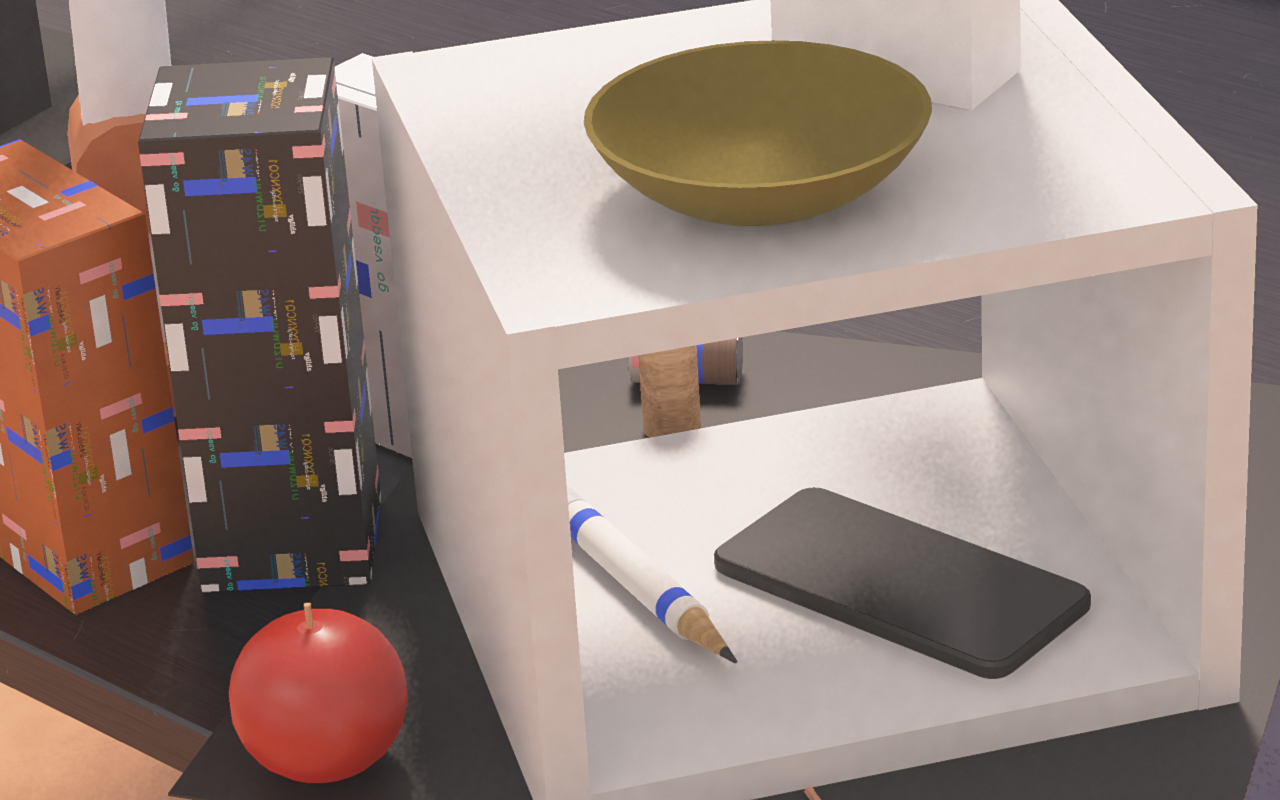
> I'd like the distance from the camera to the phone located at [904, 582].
About 138 cm.
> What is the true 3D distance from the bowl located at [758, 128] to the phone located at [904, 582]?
About 20 cm.
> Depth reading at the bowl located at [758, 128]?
About 130 cm.
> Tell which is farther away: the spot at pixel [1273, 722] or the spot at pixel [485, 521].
The spot at pixel [1273, 722].
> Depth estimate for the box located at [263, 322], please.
About 139 cm.
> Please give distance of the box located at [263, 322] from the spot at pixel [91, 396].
About 8 cm.
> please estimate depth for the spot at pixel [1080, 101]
About 132 cm.
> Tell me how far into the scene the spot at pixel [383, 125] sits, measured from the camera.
About 139 cm.
